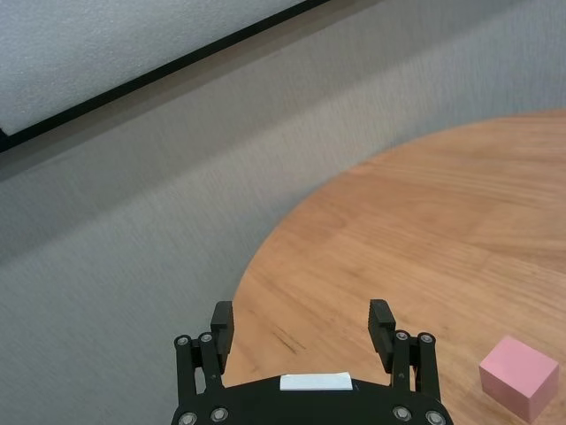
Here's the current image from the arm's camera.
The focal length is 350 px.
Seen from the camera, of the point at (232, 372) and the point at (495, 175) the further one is the point at (495, 175).
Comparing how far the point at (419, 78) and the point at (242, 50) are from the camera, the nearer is the point at (242, 50).
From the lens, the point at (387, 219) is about 42.3 cm away.
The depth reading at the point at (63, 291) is 47.5 cm.
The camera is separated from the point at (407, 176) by 48.4 cm.
